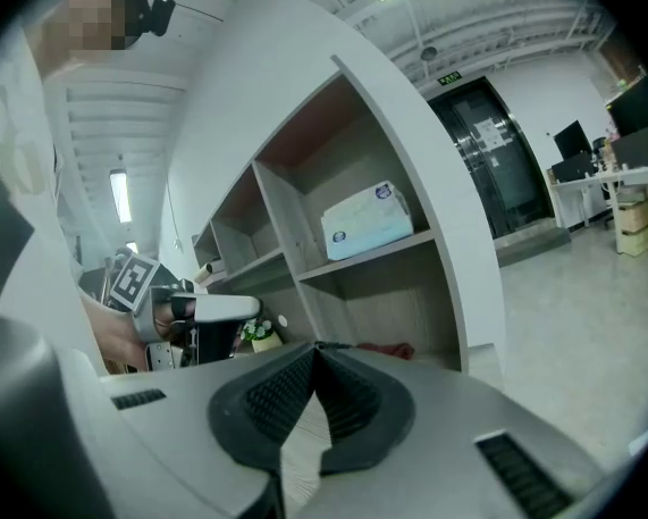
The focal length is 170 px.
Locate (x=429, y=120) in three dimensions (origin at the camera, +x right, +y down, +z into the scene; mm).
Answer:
(201, -258, 240)

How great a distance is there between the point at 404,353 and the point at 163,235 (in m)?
3.04

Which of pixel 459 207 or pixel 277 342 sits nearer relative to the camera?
pixel 459 207

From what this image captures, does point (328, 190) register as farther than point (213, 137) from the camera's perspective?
No

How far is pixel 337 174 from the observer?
371mm

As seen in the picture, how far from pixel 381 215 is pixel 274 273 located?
1.449 ft

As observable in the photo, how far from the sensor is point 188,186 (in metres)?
0.96

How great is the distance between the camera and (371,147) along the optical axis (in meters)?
0.31

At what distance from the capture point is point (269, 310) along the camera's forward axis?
664 millimetres

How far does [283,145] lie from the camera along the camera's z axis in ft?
1.05

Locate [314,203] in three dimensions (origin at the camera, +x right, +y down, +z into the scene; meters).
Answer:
(-0.023, -0.142, 0.424)

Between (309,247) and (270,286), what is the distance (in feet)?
1.01

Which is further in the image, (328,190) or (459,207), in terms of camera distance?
(328,190)

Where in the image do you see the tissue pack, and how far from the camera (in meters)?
(367,223), 0.256 meters

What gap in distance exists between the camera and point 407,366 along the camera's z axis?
0.224 feet

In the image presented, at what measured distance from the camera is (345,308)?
0.43 metres

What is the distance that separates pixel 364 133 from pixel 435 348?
0.50 metres

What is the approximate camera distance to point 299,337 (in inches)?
23.56
